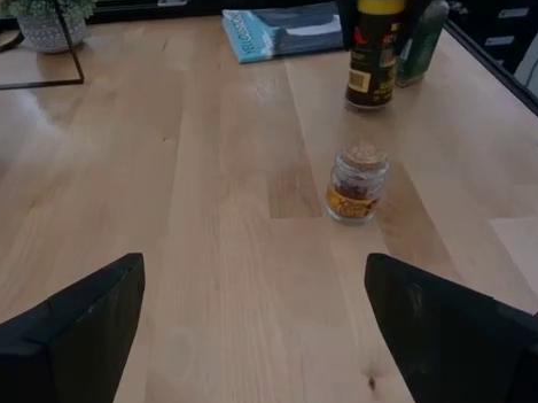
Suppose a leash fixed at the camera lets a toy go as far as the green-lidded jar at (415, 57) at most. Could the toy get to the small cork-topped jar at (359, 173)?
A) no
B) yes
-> B
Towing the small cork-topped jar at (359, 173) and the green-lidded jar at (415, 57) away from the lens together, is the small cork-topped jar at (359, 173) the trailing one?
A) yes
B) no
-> A
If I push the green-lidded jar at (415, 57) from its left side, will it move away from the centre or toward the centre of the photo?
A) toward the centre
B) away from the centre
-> B
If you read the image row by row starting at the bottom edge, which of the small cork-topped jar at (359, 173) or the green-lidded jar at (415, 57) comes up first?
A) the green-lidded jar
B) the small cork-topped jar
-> B
